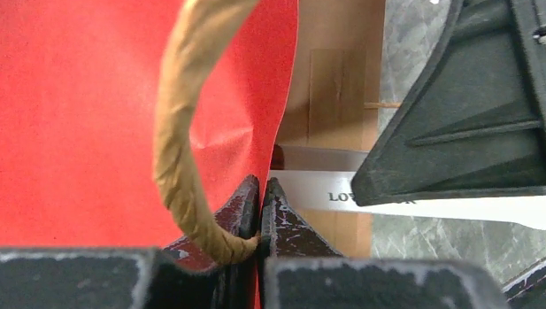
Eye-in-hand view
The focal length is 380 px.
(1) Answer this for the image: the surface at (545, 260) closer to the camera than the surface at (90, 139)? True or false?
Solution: false
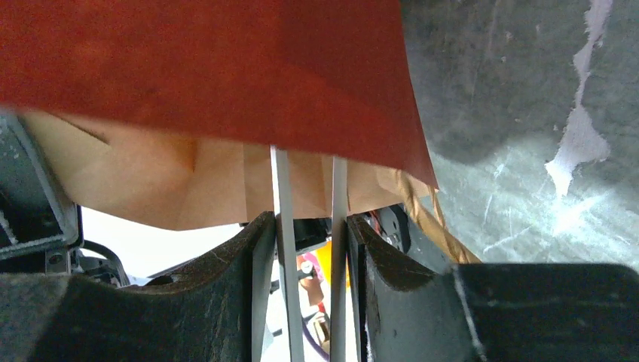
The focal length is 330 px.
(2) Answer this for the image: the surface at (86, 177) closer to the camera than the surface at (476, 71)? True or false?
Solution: false
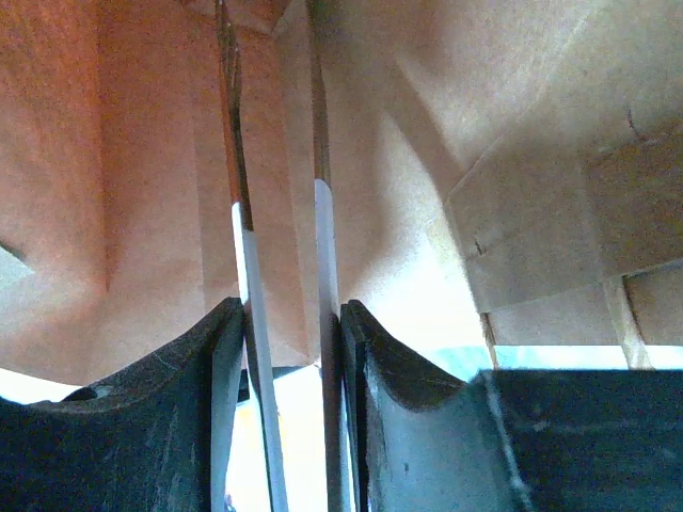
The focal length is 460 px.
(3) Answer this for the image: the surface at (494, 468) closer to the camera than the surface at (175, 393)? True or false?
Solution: true
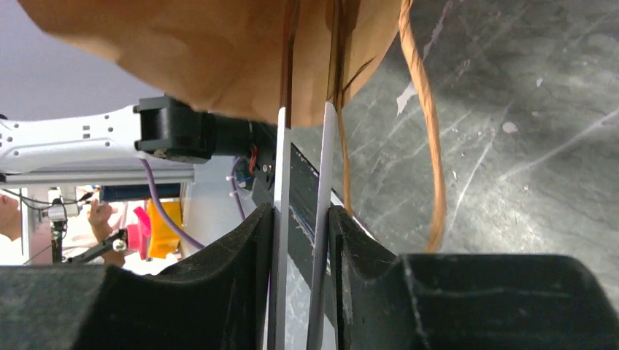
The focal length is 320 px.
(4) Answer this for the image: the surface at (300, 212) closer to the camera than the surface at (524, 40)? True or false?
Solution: false
